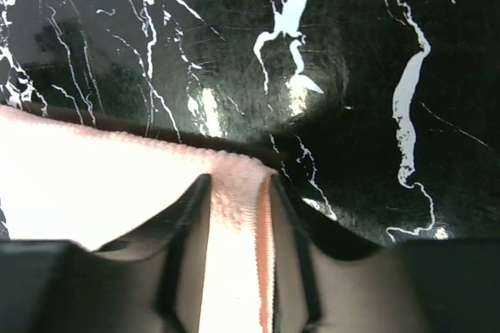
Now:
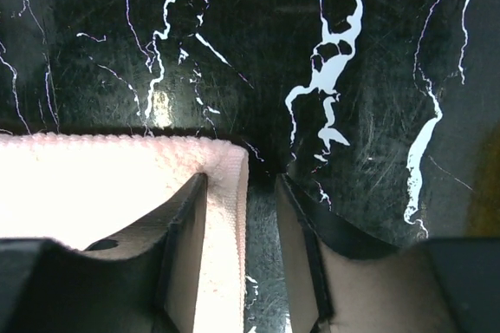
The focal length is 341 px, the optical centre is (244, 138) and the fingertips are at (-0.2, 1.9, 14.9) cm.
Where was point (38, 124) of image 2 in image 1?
[86, 89]
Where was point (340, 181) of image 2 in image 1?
[320, 134]
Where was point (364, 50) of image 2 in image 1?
out of view
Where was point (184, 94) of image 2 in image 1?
[172, 53]
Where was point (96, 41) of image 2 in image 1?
[109, 15]
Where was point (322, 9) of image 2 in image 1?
out of view
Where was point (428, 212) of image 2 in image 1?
[428, 172]
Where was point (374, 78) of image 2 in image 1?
[340, 12]
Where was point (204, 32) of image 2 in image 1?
out of view
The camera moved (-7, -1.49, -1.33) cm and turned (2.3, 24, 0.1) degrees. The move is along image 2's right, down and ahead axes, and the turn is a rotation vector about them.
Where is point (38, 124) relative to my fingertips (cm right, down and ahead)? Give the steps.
Match in image 1: (86, 89)
Lens distortion: small
Without the rotation = (86, 89) rotated by (-2.3, -24, -0.1) degrees = (-144, 88)
Shift in x = -144 - 38 = -182 px
Pixels from centre = -144 - 244 = -388 px
Depth = (focal length × move right - pixels from centre × move ahead) / shift = (341 × (-7) - (-388) × (-1.33)) / (-182) = (-2387 - 516.04) / (-182) = -2903.04 / (-182) = 16.0 cm
Right of the camera = (x - centre x) × depth / focal length = (38 - 244) × 16.0 / 341 = -9.7 cm
Down from the camera = (y - centre y) × depth / focal length = (124 - 138) × 16.0 / 341 = -0.7 cm
From the fingertips = (right, down, depth) - fingertips = (-9.7, -0.7, 16.0) - (-0.2, 1.9, 14.9) = (-9.5, -2.6, 1.1) cm
If I closed now, would that point be between the fingertips? no
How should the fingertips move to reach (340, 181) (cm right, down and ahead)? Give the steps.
Match in image 1: (320, 134)
Lens distortion: small
Without the rotation = (320, 134) rotated by (-2.3, -24, -0.1) degrees = (175, 148)
Shift in x = 175 - 340 = -165 px
Pixels from centre = 175 - 244 = -69 px
Depth = (focal length × move right - pixels from centre × move ahead) / shift = (341 × (-7) - (-69) × (-1.33)) / (-165) = (-2387 - 91.77) / (-165) = -2478.77 / (-165) = 15.0 cm
Right of the camera = (x - centre x) × depth / focal length = (340 - 244) × 15.0 / 341 = 4.2 cm
Down from the camera = (y - centre y) × depth / focal length = (181 - 138) × 15.0 / 341 = 1.9 cm
From the fingertips = (right, down, depth) - fingertips = (4.2, 1.9, 15.0) - (-0.2, 1.9, 14.9) = (4.4, 0.0, 0.1) cm
If I closed now, would that point be between the fingertips? maybe
